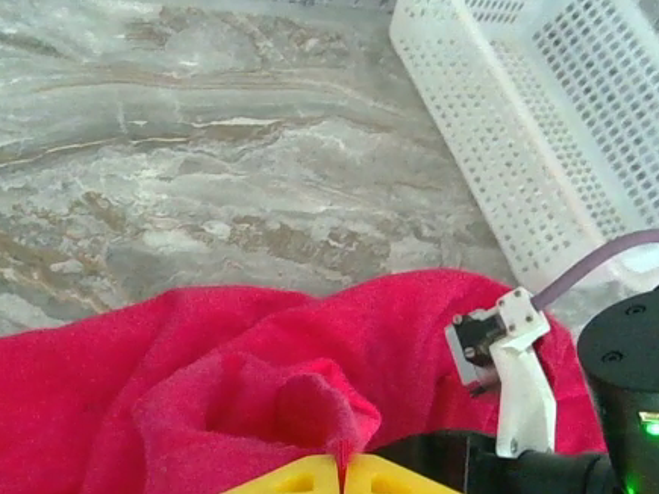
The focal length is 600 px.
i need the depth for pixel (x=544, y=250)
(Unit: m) 0.432 m
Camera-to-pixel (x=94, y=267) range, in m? 0.333 m
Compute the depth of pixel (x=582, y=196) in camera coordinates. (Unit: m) 0.569 m
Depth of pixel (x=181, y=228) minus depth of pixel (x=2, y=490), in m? 0.121 m
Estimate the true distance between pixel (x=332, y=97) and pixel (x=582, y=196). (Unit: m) 0.264 m
